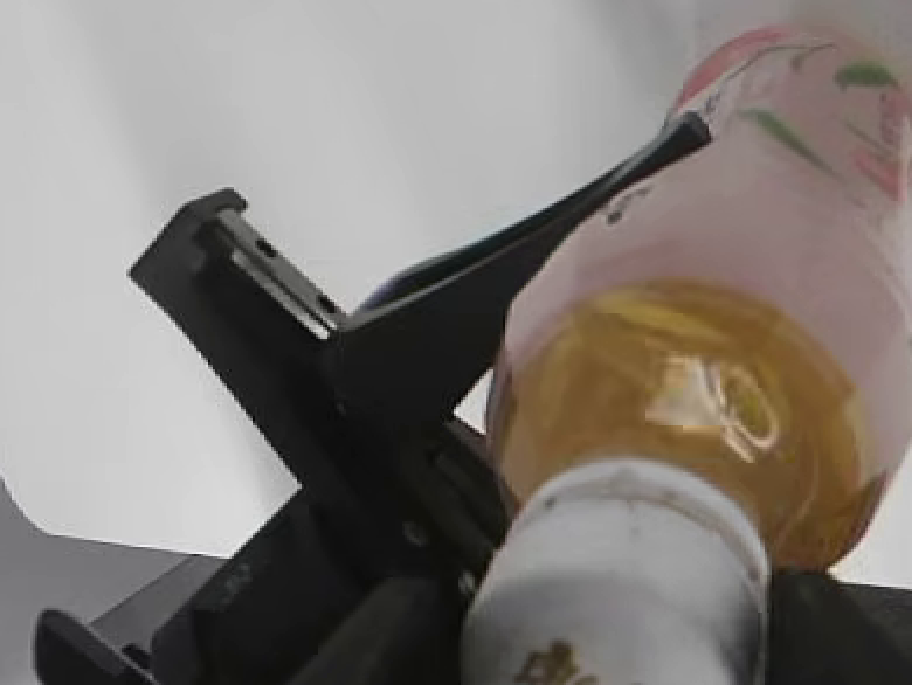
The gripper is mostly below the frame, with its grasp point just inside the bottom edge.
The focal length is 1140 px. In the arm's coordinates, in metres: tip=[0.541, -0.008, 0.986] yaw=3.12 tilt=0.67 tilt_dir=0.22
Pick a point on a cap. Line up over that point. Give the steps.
Cap: pixel (616, 646)
Spot straight below the gripper: (602, 661)
Error right in the image: about 0.006 m
Error up in the image: about 0.010 m
Image right, in the arm's axes = (cos(yaw), sin(yaw)) = (cos(3.12), sin(3.12)) = (-1.000, 0.022)
Image up, in the arm's axes = (-sin(yaw), cos(yaw)) = (-0.022, -1.000)
Move = error right * image right + error up * image up = 0.006 * (-1.000, 0.022) + 0.010 * (-0.022, -1.000) = (-0.006, -0.010) m
Target = tip + move = (0.541, -0.008) + (-0.006, -0.010) = (0.535, -0.018) m
Length of the move = sqrt((-0.006)^2 + (-0.010)^2) = 0.012 m
Lined up already (within 0.02 m)? 0.012 < 0.02, so yes
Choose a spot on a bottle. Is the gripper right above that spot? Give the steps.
Bottle: pixel (758, 344)
Spot straight below the gripper: (602, 661)
Error right in the image: about -0.003 m
Error up in the image: about 0.021 m
Image right, in the arm's axes = (cos(yaw), sin(yaw)) = (cos(3.12), sin(3.12)) = (-1.000, 0.022)
Image up, in the arm's axes = (-sin(yaw), cos(yaw)) = (-0.022, -1.000)
Move = error right * image right + error up * image up = -0.003 * (-1.000, 0.022) + 0.021 * (-0.022, -1.000) = (0.003, -0.021) m
Target = tip + move = (0.541, -0.008) + (0.003, -0.021) = (0.544, -0.029) m
Length of the move = sqrt(0.003^2 + (-0.021)^2) = 0.021 m
Lined up (within 0.02 m)? 0.021 >= 0.02, so no
